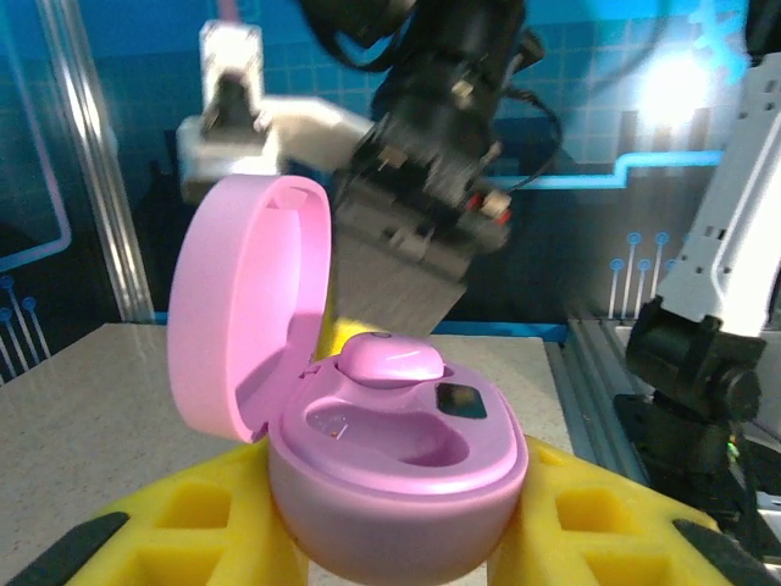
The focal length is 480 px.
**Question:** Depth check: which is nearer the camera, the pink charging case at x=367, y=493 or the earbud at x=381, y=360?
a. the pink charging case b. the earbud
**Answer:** a

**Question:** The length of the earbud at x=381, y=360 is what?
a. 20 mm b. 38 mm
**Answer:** a

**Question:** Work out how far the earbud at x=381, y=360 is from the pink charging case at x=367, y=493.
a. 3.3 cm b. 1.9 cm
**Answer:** a

